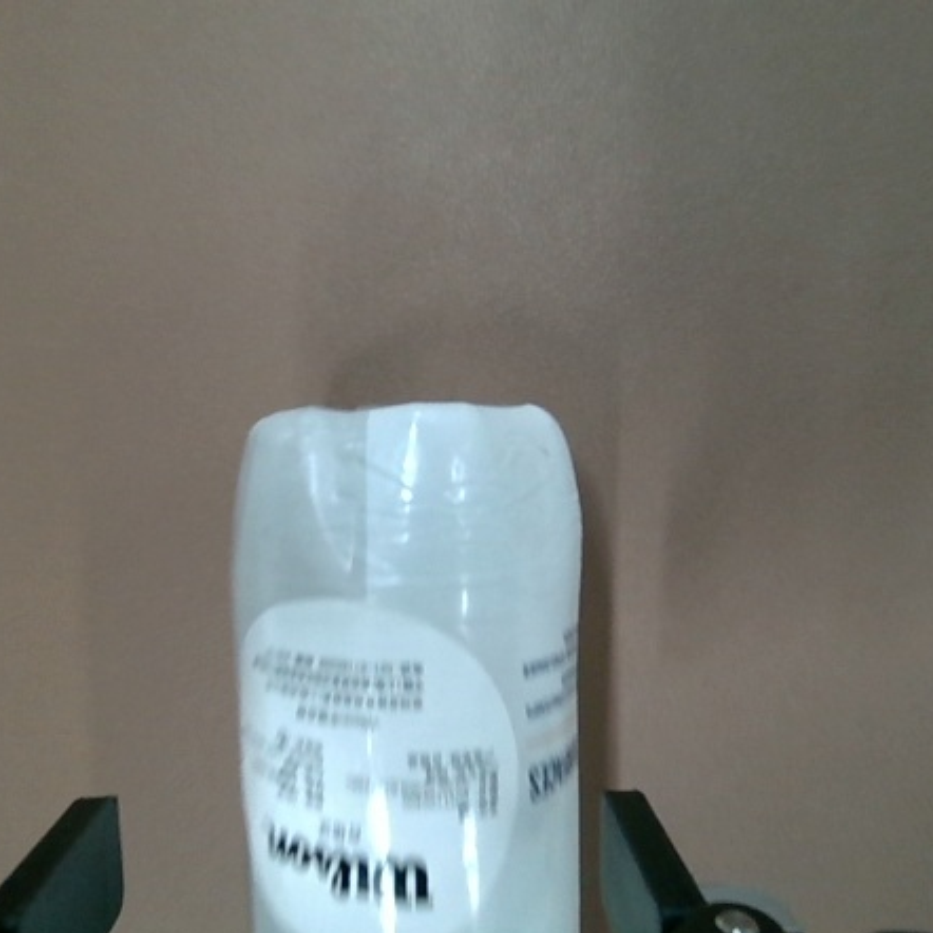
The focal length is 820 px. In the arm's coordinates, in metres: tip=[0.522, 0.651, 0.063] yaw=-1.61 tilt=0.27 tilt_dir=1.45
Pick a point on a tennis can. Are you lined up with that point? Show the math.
Tennis can: pixel (410, 720)
Where the gripper would land: (360, 807)
Error right in the picture ≈ 0.011 m
Error up in the picture ≈ 0.020 m
Picture right, in the arm's axes = (cos(yaw), sin(yaw)) = (cos(-1.61), sin(-1.61)) = (-0.039, -0.999)
Picture up, in the arm's axes = (-sin(yaw), cos(yaw)) = (0.999, -0.039)
Move = error right × picture right + error up × picture up = 0.011 × (-0.039, -0.999) + 0.020 × (0.999, -0.039) = (0.020, -0.012) m
Goal = tip + move = (0.522, 0.651) + (0.020, -0.012) = (0.542, 0.639) m
Length of the move = √(0.020² + (-0.012)²) = 0.023 m
Lined up (within 0.02 m)? 0.023 ≥ 0.02, so no
